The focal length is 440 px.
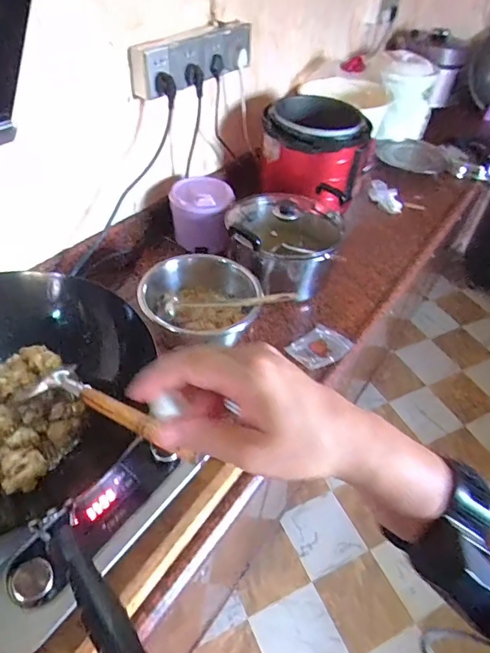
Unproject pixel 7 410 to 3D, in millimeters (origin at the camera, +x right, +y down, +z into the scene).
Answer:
(-324, 115, 606)

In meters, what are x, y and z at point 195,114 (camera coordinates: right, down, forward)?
(-0.112, -0.481, 1.007)

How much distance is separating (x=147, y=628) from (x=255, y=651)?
2.692 feet

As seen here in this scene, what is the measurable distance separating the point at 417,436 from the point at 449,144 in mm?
1227

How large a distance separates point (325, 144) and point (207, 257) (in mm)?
488

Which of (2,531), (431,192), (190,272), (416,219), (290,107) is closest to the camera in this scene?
(2,531)

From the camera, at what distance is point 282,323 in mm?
974

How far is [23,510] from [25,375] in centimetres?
18.7

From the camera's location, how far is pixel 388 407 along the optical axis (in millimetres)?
1869

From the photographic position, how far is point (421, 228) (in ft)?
4.606

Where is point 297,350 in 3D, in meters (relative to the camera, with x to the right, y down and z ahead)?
(0.108, 0.051, 0.920)

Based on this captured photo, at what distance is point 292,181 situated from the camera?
1.180 meters

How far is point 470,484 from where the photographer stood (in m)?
0.287

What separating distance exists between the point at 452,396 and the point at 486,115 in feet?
4.380

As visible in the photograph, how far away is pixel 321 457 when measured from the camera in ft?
0.841

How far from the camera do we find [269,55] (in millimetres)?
1246

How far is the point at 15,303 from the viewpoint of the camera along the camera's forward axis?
0.706 m

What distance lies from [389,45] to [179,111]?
1430 millimetres

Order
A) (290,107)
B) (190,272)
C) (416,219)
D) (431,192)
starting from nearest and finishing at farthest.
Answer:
(190,272) → (290,107) → (416,219) → (431,192)

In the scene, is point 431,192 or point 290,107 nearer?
point 290,107

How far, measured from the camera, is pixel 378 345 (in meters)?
2.124

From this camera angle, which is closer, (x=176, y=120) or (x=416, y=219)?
(x=176, y=120)
